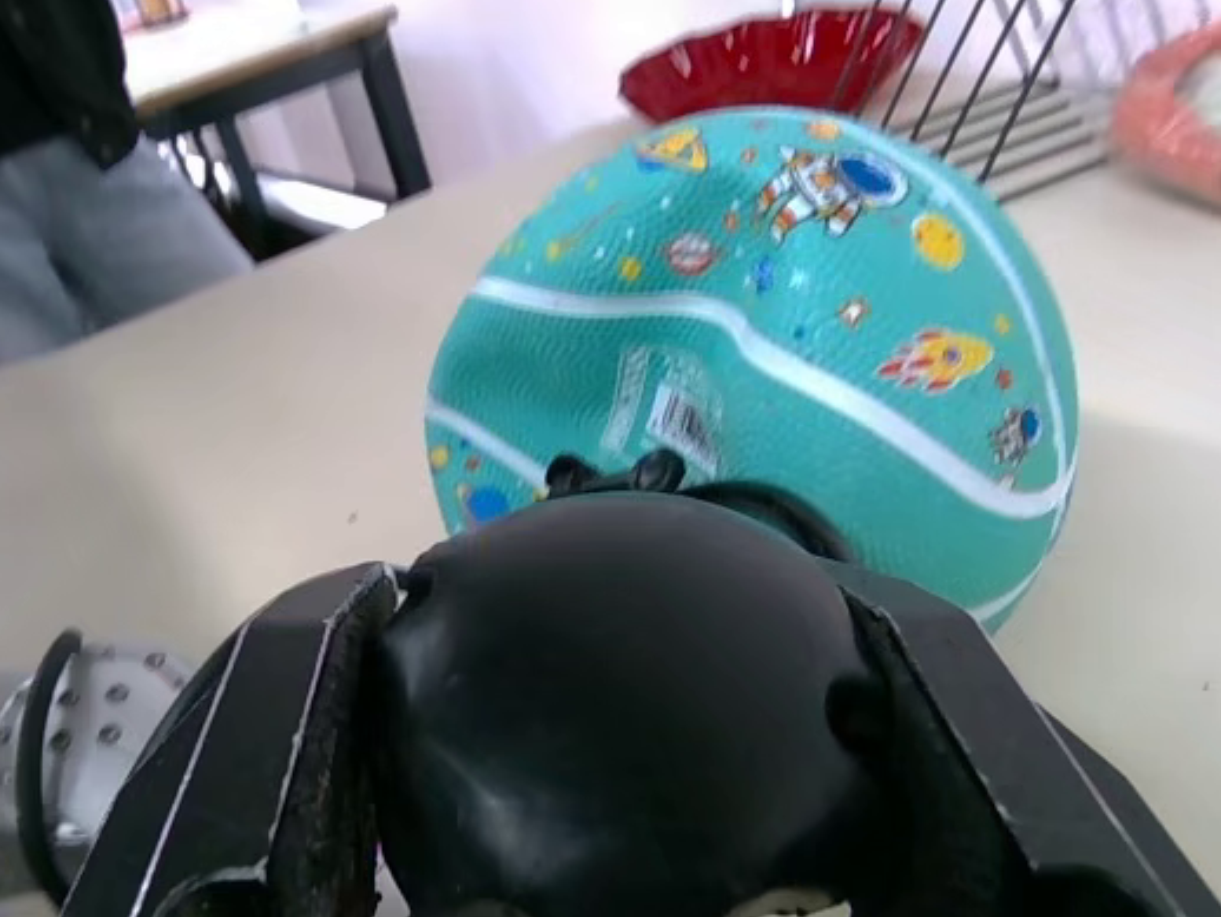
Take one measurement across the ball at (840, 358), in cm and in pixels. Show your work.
True span ≈ 13.9 cm
Edge pixels: (472, 292), (1075, 401)
Apparent span = sqrt((1075 - 472)^2 + (401 - 292)^2) = 613 px
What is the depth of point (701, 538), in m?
0.076
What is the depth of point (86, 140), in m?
0.928
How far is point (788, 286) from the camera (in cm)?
18.2
